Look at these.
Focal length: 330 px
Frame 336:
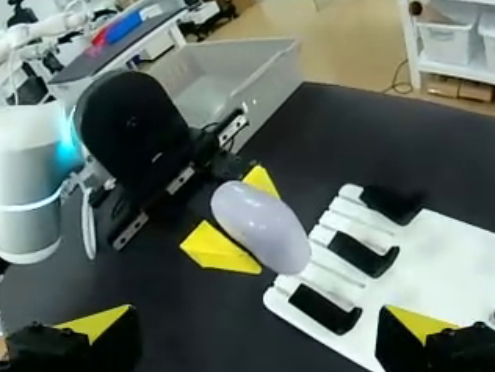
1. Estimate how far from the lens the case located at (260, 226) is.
14.5 centimeters.
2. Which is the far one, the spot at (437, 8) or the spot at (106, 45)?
The spot at (106, 45).
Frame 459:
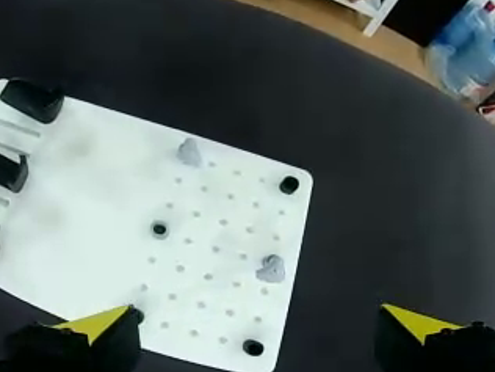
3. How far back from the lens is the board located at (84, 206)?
21.4 centimeters.
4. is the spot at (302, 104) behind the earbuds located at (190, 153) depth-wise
Yes.
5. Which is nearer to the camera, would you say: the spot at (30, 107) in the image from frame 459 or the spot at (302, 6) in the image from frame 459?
The spot at (30, 107) in the image from frame 459.
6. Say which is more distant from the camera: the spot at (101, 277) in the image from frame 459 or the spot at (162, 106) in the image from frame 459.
The spot at (162, 106) in the image from frame 459.
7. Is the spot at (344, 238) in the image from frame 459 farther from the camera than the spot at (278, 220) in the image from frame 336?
Yes.
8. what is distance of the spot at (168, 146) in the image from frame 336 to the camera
23.6 centimeters.
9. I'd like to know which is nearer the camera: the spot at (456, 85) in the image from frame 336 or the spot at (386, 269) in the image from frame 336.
The spot at (386, 269) in the image from frame 336.
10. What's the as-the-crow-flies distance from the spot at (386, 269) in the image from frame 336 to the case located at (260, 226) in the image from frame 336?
15.7 centimeters.
